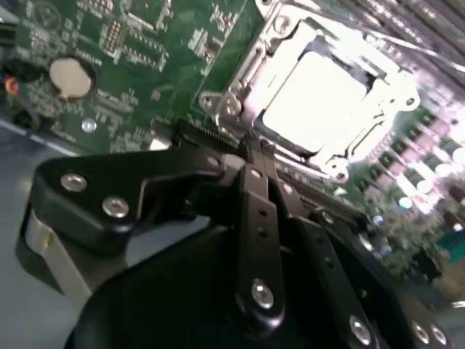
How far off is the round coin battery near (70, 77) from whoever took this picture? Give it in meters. 0.144 m
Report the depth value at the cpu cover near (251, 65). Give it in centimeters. 14.0 cm
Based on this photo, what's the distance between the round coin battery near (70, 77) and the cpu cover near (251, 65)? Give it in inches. 3.6 in
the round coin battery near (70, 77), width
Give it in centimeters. 2.1 cm
